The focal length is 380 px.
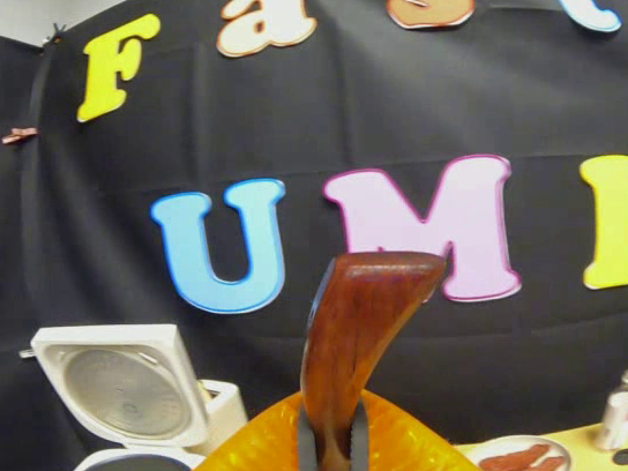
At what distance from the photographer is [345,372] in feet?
0.34

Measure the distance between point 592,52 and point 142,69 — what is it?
44.09 inches

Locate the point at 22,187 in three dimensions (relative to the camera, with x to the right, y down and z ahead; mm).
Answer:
(-907, -157, 869)

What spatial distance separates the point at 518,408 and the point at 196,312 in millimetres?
782

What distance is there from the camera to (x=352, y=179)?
0.71 meters

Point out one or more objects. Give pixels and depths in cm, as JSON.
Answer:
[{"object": "spoon handle", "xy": [357, 333], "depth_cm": 9.9}]

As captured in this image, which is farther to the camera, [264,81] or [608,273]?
[264,81]

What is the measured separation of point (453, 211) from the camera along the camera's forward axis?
66.2 cm

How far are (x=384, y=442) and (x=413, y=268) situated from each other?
0.209 ft

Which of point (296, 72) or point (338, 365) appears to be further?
point (296, 72)

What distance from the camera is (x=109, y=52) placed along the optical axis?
83.7 cm

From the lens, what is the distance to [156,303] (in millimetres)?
858

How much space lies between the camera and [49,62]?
865mm

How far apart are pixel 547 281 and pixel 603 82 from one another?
1.674ft

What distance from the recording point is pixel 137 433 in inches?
18.55

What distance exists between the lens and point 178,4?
79.6cm

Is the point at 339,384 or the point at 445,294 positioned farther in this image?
the point at 445,294

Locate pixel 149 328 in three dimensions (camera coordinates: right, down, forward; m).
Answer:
(-0.212, 0.136, 0.429)
